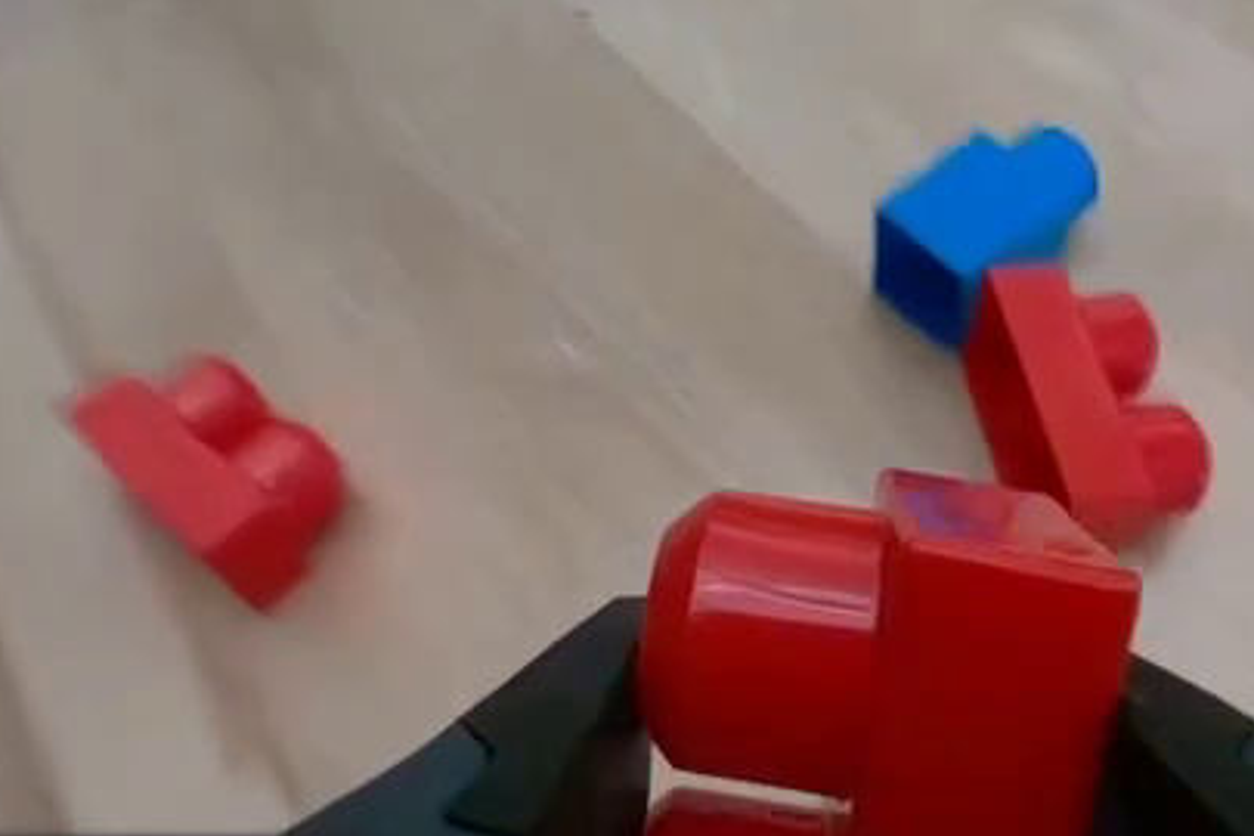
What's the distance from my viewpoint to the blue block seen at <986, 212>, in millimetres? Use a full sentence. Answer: The blue block seen at <986, 212> is at a depth of 243 mm.
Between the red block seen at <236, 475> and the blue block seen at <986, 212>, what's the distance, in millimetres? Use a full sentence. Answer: The blue block seen at <986, 212> lies at a distance from the red block seen at <236, 475> of about 189 mm.
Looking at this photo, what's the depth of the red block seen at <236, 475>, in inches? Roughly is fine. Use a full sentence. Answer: The camera is separated from the red block seen at <236, 475> by 9 in.
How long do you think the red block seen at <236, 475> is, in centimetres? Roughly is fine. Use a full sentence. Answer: Physically, the red block seen at <236, 475> is about 6 cm in length.
